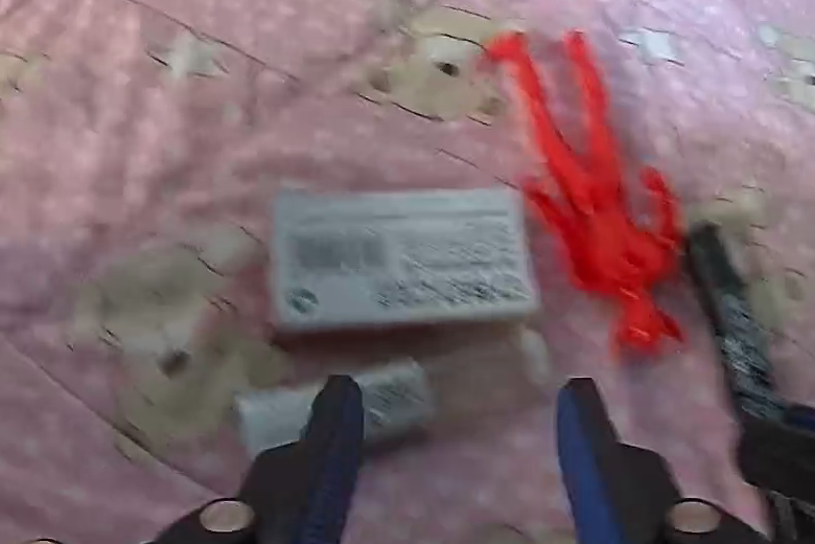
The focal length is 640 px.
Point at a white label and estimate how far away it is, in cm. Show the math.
Position in the image: (408, 257)
Edges: (272, 261), (528, 257)
Span in pixels = √((528 − 272)² + (261 − 257)²) = 256 px
Real span ≈ 6.7 cm
Depth = focal length × real span / span in pixels = 640 × 6.7 / 256 = 16.8 cm
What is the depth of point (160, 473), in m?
0.140
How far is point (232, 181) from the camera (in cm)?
18.2
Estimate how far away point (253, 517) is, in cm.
7.3
